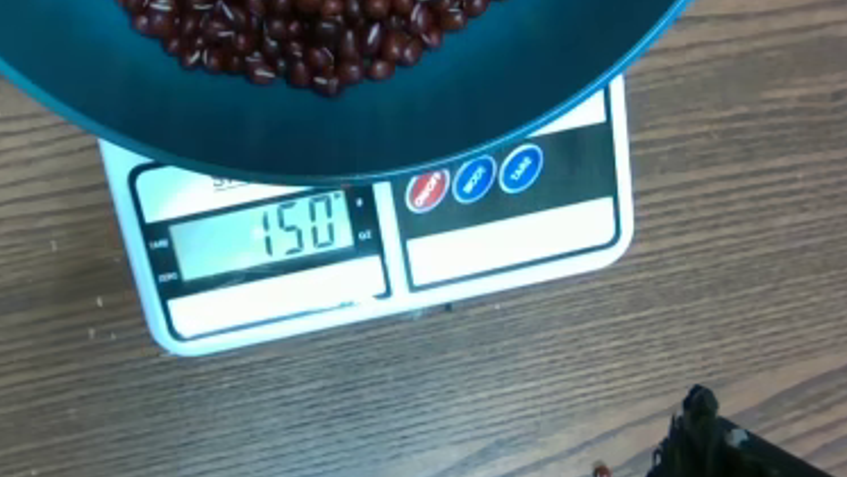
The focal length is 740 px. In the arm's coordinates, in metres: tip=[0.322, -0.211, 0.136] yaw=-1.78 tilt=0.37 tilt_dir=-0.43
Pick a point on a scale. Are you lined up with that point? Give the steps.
Scale: at (269, 262)
Going straight down, the gripper lands at: (287, 256)
Error right in the picture ≈ -0.005 m
Error up in the picture ≈ -0.002 m
Picture right, in the arm's axes = (cos(yaw), sin(yaw)) = (cos(-1.78), sin(-1.78)) = (-0.208, -0.978)
Picture up, in the arm's axes = (-sin(yaw), cos(yaw)) = (0.978, -0.208)
Move = error right · picture right + error up · picture up = -0.005 · (-0.208, -0.978) + (-0.002) · (0.978, -0.208) = (-0.001, 0.005) m
Goal = tip + move = (0.322, -0.211) + (-0.001, 0.005) = (0.321, -0.206) m
Distance to move = √((-0.001)² + 0.005²) = 0.005 m
Lined up (within 0.02 m)? 0.005 < 0.02, so yes
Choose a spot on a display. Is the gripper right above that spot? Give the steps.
Display: at (300, 228)
Going straight down, the gripper lands at: (287, 256)
Error right in the picture ≈ 0.004 m
Error up in the picture ≈ 0.009 m
Picture right, in the arm's axes = (cos(yaw), sin(yaw)) = (cos(-1.78), sin(-1.78)) = (-0.208, -0.978)
Picture up, in the arm's axes = (-sin(yaw), cos(yaw)) = (0.978, -0.208)
Move = error right · picture right + error up · picture up = 0.004 · (-0.208, -0.978) + 0.009 · (0.978, -0.208) = (0.008, -0.006) m
Goal = tip + move = (0.322, -0.211) + (0.008, -0.006) = (0.330, -0.217) m
Distance to move = √(0.008² + (-0.006)²) = 0.010 m
Lined up (within 0.02 m)? 0.010 < 0.02, so yes
